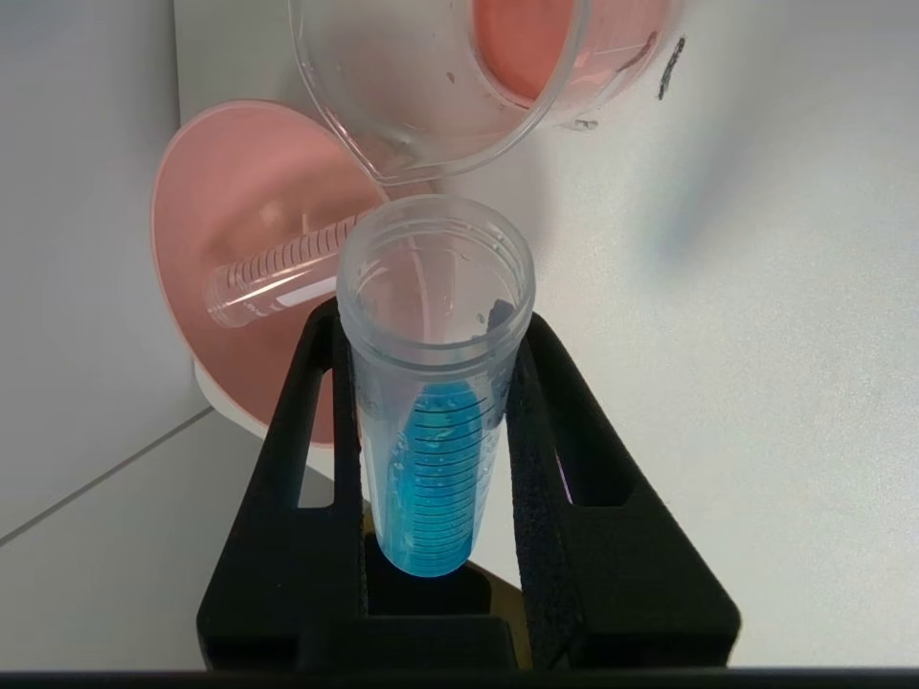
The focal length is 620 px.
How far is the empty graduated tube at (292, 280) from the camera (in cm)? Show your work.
Actual span: about 2.9 cm
Edge pixels: (279, 245), (301, 303)
Span in the image = sqrt((301 - 279)^2 + (303 - 245)^2) = 62 px
Distance from the camera = focal length * actual span / span in the image = 620 * 2.9 / 62 = 29.0 cm
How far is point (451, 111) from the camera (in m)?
0.217
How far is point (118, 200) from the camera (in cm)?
34.1
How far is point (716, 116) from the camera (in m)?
0.212
